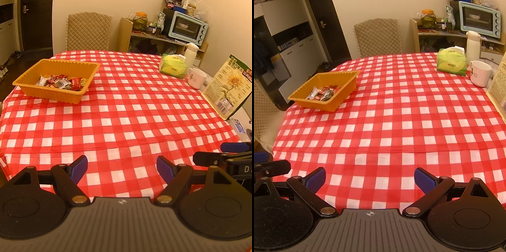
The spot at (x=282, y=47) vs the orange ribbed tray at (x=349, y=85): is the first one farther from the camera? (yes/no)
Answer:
Yes.
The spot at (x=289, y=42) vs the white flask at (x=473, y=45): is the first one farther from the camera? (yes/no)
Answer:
Yes.
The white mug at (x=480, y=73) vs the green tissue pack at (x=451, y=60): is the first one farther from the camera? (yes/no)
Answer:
No.
